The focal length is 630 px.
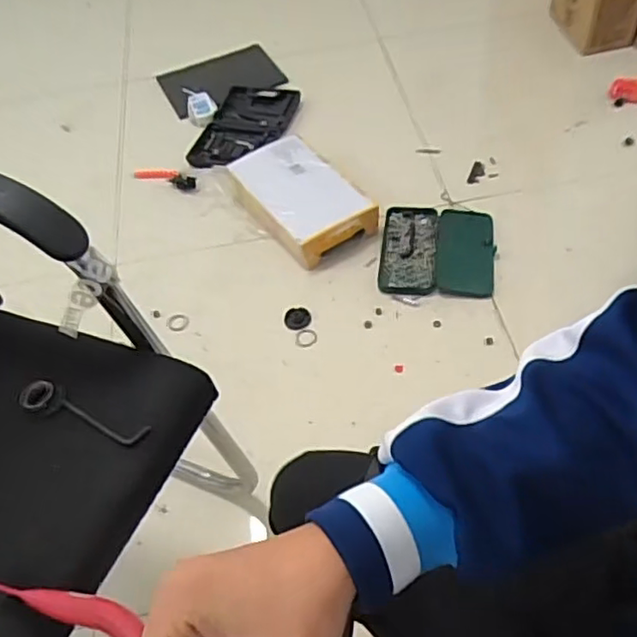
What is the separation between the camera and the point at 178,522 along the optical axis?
107.3 centimetres

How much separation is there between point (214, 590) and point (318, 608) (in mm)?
47

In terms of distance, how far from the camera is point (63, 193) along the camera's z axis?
1720 millimetres

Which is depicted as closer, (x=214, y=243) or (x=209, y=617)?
(x=209, y=617)

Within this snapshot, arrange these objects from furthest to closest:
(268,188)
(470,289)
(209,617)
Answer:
(268,188) → (470,289) → (209,617)

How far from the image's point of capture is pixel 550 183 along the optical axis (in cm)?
153.0

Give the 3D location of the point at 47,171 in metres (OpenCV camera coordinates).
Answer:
(-0.727, -0.394, 1.753)

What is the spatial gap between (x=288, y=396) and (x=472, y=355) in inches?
14.45

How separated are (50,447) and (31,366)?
133mm

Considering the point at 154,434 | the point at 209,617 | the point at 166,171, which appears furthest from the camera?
the point at 166,171

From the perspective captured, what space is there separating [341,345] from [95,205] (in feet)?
2.652

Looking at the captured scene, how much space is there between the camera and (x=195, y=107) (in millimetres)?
1737

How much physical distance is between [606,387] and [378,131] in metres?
1.385

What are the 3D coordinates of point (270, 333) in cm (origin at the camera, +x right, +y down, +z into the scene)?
(-9.7, 3.3, 129.4)

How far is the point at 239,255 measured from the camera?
1443mm

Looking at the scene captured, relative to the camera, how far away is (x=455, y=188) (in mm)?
1589

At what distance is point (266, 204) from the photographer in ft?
4.746

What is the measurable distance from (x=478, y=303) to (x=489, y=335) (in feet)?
0.267

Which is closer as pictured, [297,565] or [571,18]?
[297,565]

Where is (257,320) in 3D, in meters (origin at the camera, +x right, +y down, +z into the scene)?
(-0.126, 0.005, 1.320)

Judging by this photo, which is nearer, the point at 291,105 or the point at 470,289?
the point at 470,289

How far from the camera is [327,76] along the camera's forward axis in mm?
1778

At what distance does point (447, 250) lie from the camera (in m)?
1.379
